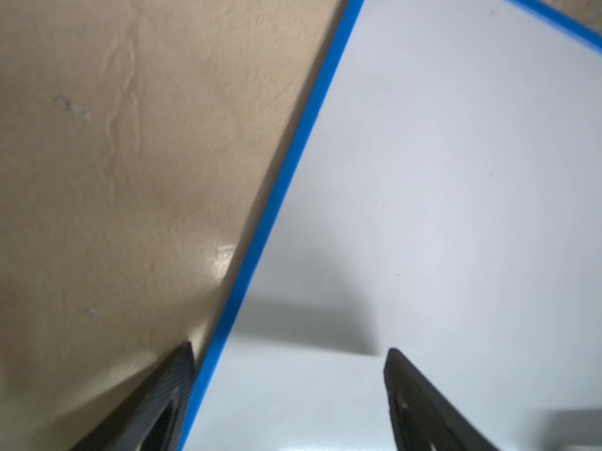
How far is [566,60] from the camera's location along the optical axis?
114 mm

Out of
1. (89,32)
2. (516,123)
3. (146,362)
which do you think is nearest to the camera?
(89,32)

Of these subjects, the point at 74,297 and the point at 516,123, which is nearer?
the point at 74,297

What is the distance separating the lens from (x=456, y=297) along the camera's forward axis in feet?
0.372

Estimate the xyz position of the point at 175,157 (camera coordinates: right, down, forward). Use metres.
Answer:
(-0.040, -0.020, 0.077)

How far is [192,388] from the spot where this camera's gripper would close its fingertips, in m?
0.038

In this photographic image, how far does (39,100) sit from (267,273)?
0.081m

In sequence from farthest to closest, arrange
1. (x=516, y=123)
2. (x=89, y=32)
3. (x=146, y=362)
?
(x=516, y=123) → (x=146, y=362) → (x=89, y=32)

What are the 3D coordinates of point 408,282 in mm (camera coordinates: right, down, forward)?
(45, 22, 110)

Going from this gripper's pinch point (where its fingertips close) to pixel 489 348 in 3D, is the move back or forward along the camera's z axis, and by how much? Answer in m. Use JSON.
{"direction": "forward", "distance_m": 0.021}

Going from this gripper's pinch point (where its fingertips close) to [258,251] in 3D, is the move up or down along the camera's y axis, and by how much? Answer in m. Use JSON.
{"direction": "up", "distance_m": 0.039}

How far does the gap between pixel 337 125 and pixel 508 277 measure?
0.325ft

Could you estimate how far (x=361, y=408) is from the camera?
0.393 ft

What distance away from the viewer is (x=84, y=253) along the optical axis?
6.9 centimetres

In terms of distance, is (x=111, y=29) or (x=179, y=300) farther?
(x=179, y=300)

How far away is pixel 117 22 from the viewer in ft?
0.213

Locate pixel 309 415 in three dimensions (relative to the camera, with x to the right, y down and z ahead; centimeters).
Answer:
(0.3, 8.2, 11.8)

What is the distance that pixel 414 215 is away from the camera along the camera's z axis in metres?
0.106

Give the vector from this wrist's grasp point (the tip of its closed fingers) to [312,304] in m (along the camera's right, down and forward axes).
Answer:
(0.009, -0.017, 0.011)

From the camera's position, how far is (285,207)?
0.312 ft

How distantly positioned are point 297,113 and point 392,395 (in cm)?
9.9

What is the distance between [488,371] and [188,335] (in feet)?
0.425

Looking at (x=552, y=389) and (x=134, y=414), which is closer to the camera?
(x=134, y=414)

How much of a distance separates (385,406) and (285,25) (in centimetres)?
15.2

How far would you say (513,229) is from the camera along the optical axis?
0.115 metres

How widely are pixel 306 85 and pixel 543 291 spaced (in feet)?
0.441

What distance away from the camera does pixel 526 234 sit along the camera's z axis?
117 mm
